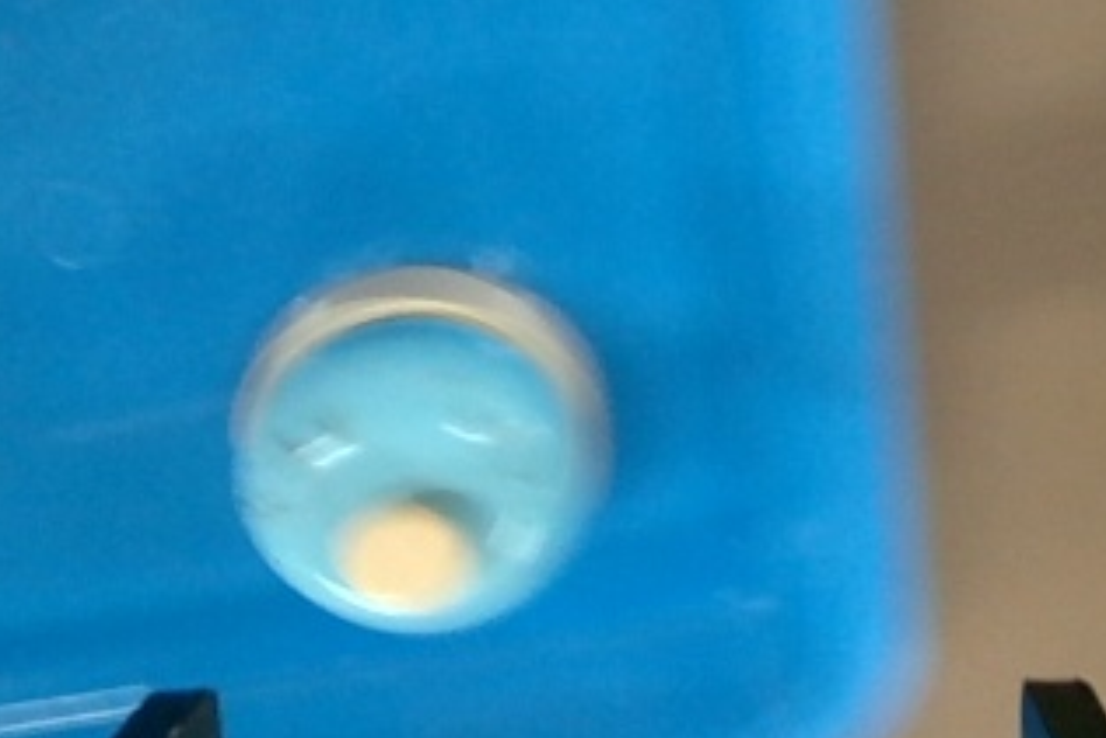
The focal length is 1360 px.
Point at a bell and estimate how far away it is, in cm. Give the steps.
Position in the image: (418, 438)
Opposite edges: (421, 267), (421, 634)
Span in the image = 634 - 267 = 367 px
Physical span ≈ 6.5 cm
Distance from the camera = focal length * physical span / span in the image = 1360 * 6.5 / 367 = 24.1 cm
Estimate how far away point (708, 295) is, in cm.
25.9
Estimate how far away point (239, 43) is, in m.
0.23
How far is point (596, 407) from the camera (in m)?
0.26
